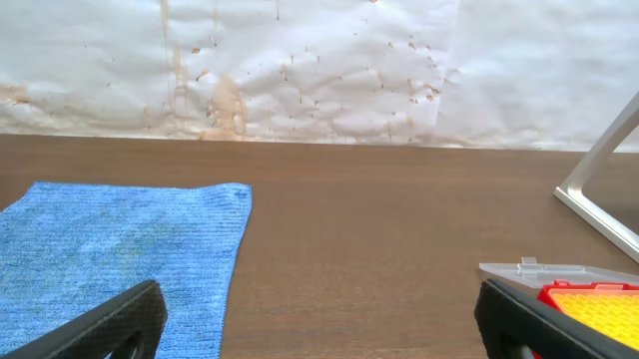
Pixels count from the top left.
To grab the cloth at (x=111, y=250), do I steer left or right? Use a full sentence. In this image, the cloth at (x=111, y=250) sits on the gripper's left.
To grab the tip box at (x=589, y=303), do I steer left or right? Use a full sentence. In this image, the tip box at (x=589, y=303) sits on the gripper's right.
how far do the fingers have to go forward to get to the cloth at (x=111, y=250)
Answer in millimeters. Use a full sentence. The forward distance from the fingertips along the gripper's axis to the cloth at (x=111, y=250) is 191mm.
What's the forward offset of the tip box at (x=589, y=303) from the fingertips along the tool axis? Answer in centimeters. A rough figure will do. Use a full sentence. In the pointing direction, the distance still to close between the jaws and the tip box at (x=589, y=303) is 12cm.
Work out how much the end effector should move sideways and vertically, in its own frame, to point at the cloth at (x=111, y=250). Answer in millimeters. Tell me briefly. Move the gripper 230mm to the left and 148mm down.
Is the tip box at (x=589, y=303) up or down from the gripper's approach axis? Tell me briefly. Go down.
